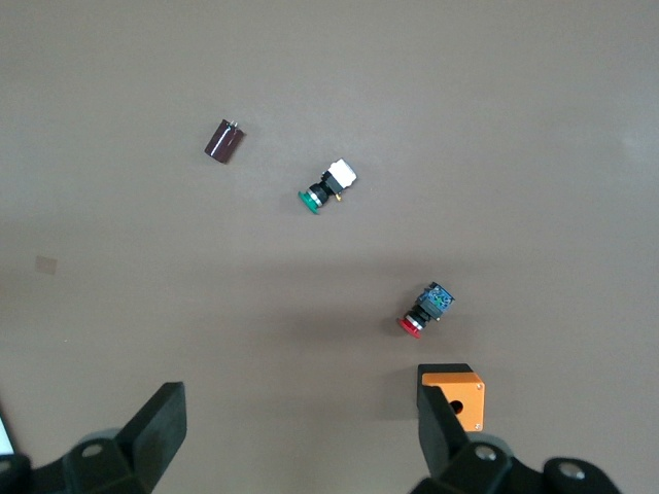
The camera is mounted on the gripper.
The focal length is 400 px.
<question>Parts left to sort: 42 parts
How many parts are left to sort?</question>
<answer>There are 42 parts left to sort.</answer>
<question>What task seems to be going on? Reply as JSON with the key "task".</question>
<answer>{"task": "picking up small parts from a flat surface"}</answer>
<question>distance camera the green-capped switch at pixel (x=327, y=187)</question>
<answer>It's 535 millimeters away.</answer>
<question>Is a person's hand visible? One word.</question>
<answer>No</answer>
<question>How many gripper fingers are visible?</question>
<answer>There are two gripper fingers visible.</answer>
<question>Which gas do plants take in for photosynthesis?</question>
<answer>Carbon dioxide</answer>
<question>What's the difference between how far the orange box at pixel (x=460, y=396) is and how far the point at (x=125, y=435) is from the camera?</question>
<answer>It's 425 millimeters farther away.</answer>
